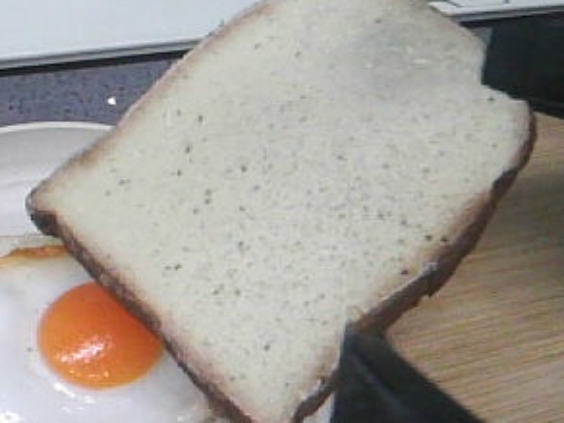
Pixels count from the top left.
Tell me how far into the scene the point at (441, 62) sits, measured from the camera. 299 mm
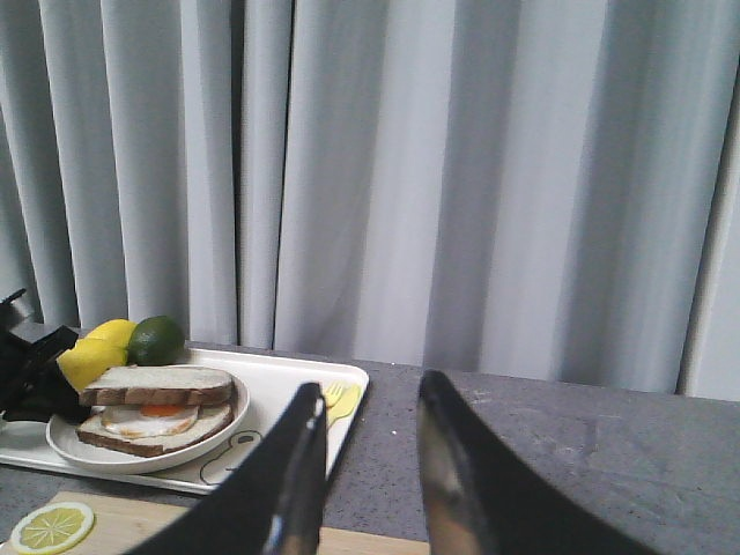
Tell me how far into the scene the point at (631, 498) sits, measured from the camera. 537 mm
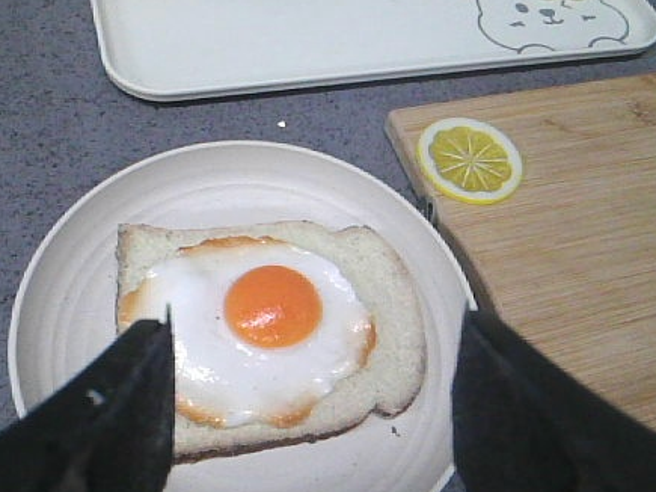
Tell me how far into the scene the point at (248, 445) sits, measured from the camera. 299 mm
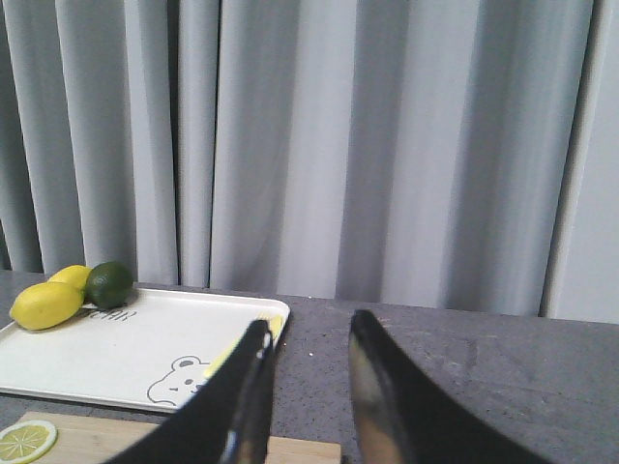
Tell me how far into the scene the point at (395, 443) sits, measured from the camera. 68 mm
